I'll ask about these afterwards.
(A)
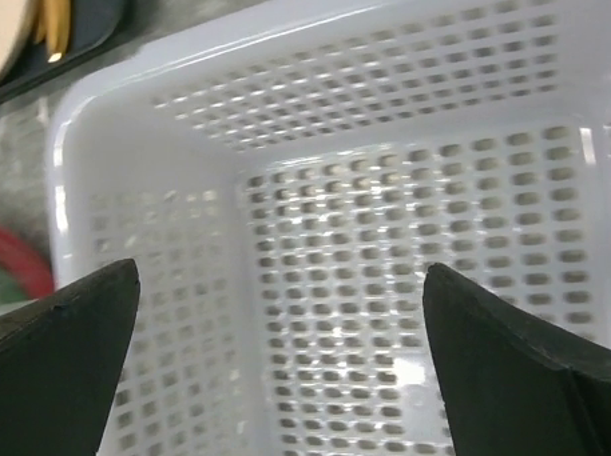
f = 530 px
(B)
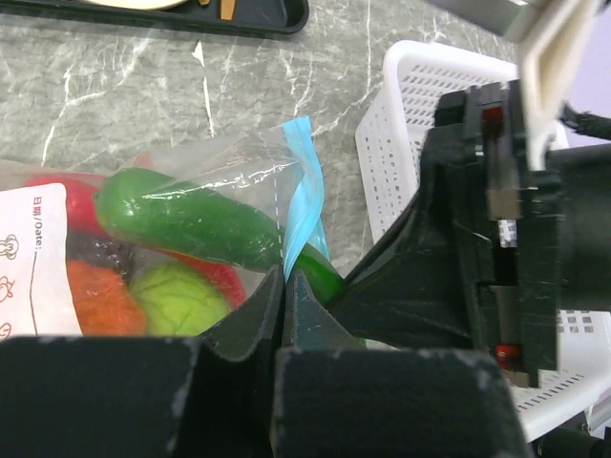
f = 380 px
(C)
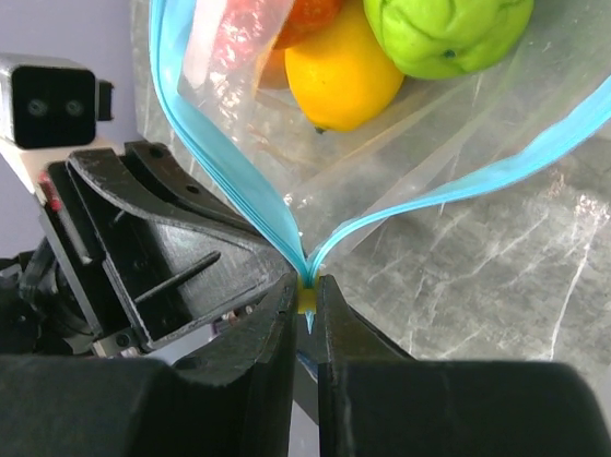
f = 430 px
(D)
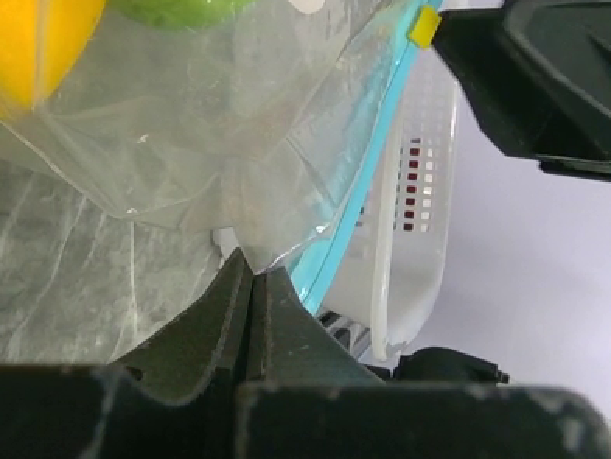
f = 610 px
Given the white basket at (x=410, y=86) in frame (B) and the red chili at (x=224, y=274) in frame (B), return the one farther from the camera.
The white basket.
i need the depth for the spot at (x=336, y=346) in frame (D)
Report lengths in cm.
Its depth is about 9.0 centimeters.
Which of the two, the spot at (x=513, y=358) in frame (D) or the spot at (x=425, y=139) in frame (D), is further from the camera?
The spot at (x=513, y=358) in frame (D), by depth.
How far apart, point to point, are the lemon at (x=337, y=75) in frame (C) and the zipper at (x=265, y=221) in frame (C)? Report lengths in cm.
Around 10.4 centimeters.
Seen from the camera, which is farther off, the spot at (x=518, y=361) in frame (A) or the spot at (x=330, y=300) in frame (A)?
The spot at (x=330, y=300) in frame (A) is deeper.
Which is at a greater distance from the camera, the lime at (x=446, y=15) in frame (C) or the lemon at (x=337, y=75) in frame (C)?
The lemon is the farther one.
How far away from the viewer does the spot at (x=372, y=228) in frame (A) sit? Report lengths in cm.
The depth is 28.1 centimeters.
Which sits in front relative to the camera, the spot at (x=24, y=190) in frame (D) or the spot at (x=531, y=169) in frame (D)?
The spot at (x=24, y=190) in frame (D) is nearer.
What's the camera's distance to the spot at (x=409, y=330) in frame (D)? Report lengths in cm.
38.4 centimeters from the camera.
